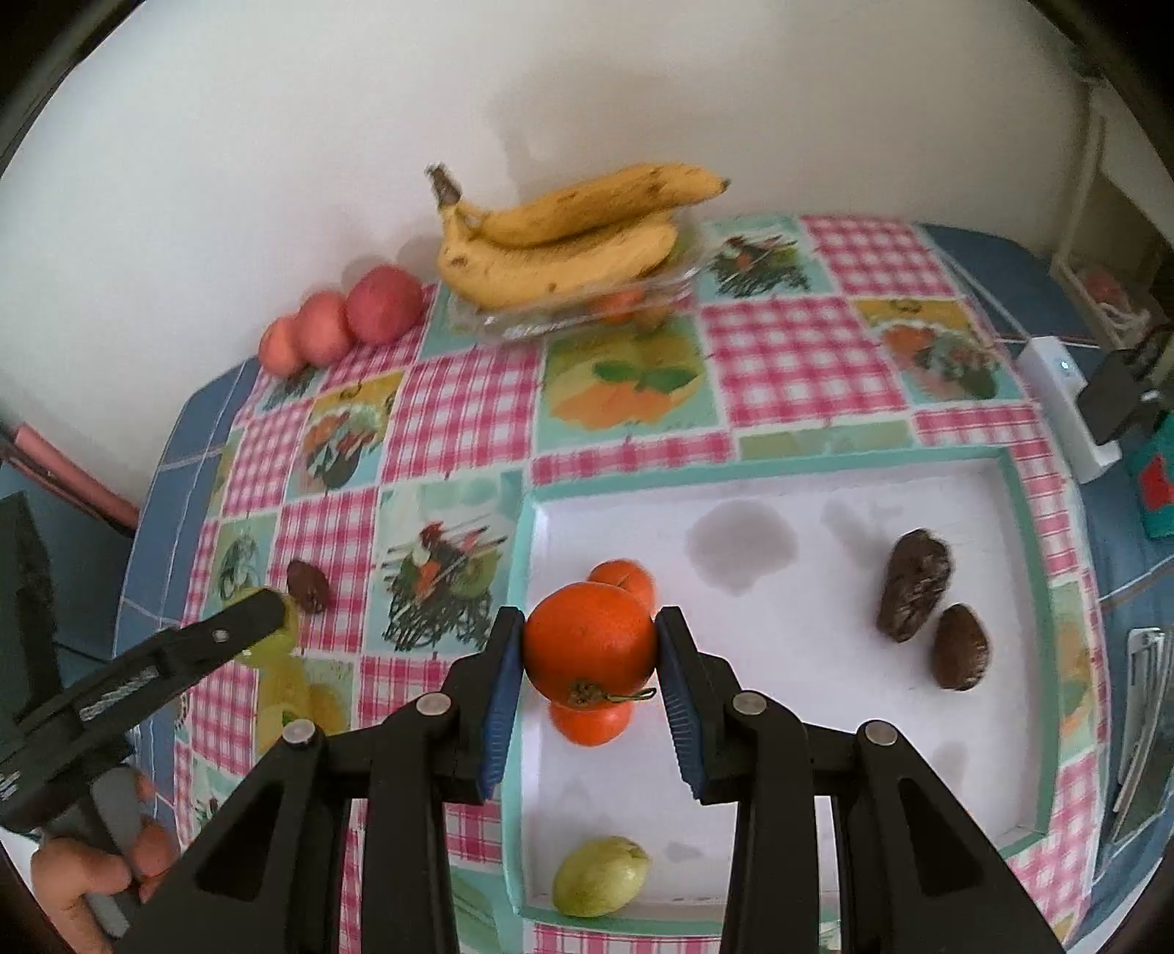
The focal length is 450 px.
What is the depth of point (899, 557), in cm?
17.9
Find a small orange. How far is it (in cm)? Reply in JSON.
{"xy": [633, 574], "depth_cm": 20.9}
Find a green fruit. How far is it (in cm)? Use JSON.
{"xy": [601, 875], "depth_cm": 14.7}
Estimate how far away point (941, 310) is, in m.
0.256
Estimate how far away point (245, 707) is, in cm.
26.5
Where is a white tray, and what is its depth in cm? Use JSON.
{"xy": [797, 634], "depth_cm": 20.0}
